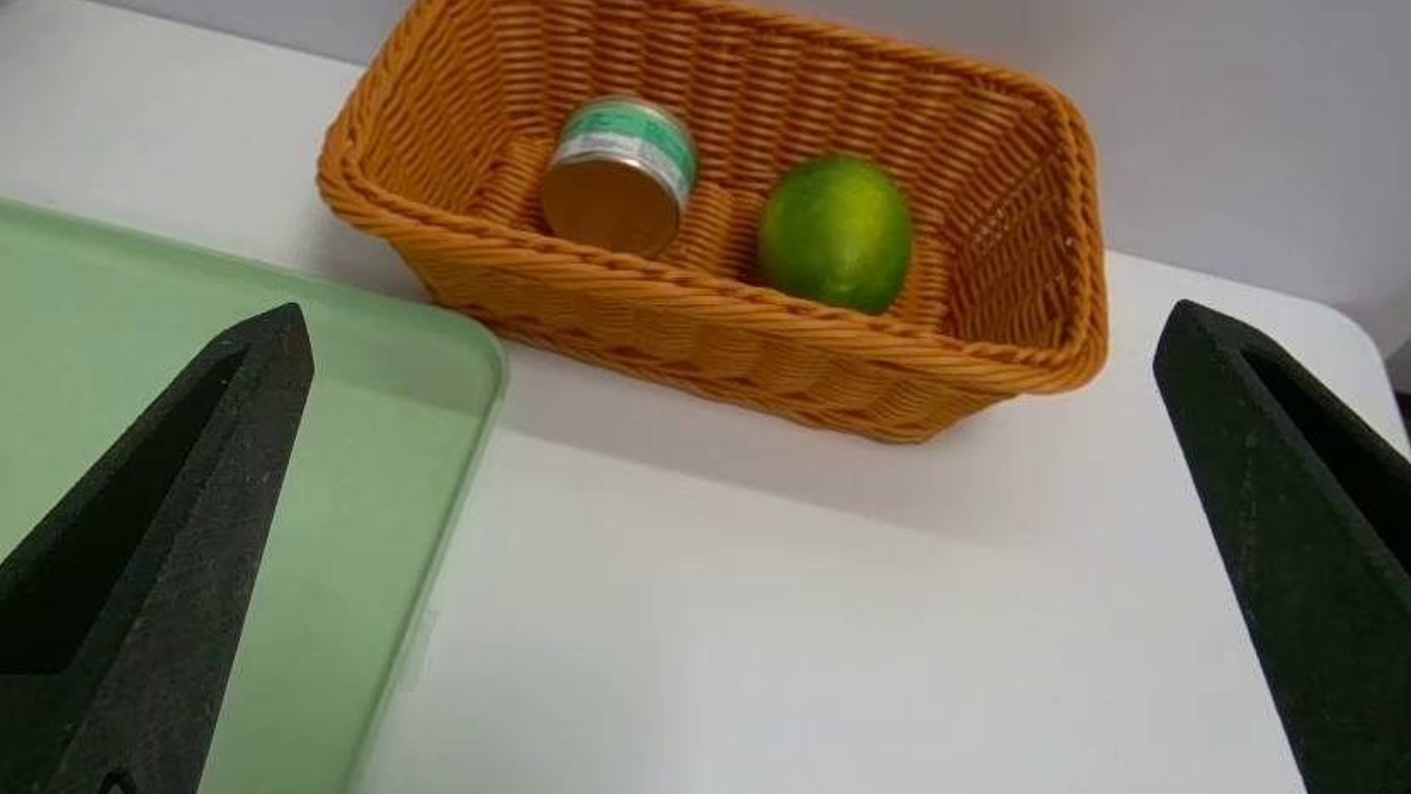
### Estimate how far from the lens the lime seen at <833, 215> is. Give it in inches. Roughly is fine.
18

### What's the straight distance from the lime seen at <833, 215> over to the tin can seen at <621, 160>, in inches? Roughly is fine.
4

